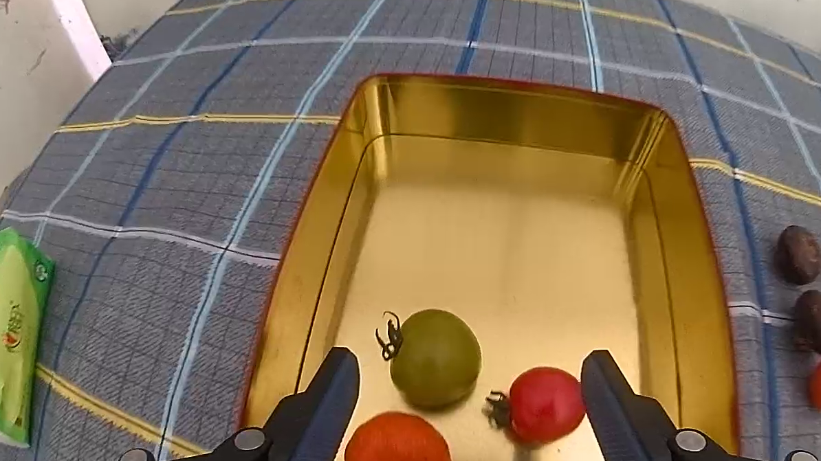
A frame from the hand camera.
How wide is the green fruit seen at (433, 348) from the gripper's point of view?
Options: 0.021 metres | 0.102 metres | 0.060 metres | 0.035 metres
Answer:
0.035 metres
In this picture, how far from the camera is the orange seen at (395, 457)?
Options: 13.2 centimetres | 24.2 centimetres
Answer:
13.2 centimetres
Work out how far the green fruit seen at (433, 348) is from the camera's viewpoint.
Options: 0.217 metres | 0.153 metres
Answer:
0.153 metres
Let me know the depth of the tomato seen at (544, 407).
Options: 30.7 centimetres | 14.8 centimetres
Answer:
14.8 centimetres
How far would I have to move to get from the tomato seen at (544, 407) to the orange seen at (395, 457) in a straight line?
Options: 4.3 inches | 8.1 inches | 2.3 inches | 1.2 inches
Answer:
2.3 inches
